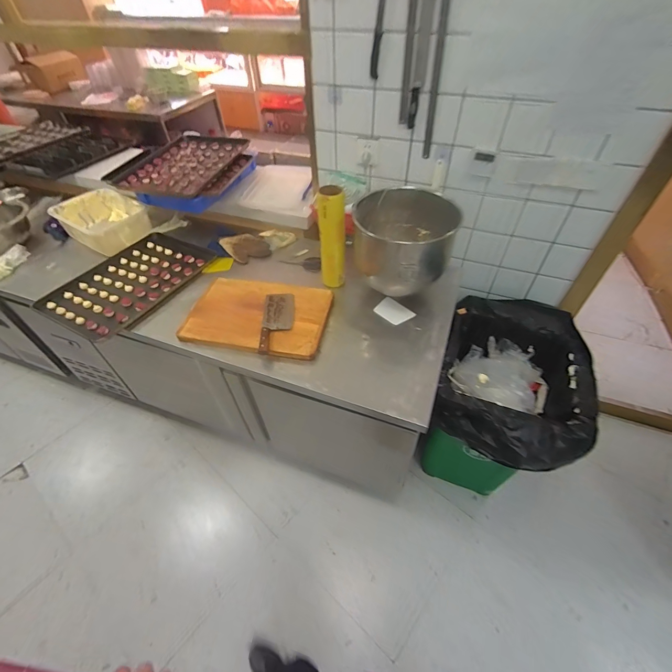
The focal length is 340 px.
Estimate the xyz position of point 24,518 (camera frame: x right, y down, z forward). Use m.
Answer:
(-1.420, 0.831, 1.564)

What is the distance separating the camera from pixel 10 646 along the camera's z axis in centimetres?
122.3

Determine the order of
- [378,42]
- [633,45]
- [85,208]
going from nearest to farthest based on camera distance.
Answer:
[633,45] → [378,42] → [85,208]

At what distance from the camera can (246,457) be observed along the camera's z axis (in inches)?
65.08

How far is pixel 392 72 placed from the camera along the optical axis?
3.695 feet

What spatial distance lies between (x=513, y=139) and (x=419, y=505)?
4.698 feet

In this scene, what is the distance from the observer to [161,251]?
5.042 feet

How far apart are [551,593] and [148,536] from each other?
5.175 feet

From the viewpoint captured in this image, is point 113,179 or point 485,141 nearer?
point 485,141

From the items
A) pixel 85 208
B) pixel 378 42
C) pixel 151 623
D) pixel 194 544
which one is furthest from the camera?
pixel 85 208

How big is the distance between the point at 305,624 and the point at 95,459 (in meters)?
1.284

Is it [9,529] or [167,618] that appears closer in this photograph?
[167,618]

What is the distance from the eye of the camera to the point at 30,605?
1.325 meters

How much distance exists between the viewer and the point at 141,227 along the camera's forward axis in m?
1.599

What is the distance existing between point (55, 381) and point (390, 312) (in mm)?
2060

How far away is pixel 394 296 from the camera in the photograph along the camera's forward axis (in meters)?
1.248

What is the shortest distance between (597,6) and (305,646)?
206.7cm

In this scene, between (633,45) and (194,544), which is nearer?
(633,45)

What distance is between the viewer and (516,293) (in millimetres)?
1510

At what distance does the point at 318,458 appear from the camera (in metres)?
1.599

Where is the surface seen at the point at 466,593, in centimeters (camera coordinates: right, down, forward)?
(48.9, 96.6, 128.8)

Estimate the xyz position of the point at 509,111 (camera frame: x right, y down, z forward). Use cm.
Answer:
(55.2, -71.2, 108.8)

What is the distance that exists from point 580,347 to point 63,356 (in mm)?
2254
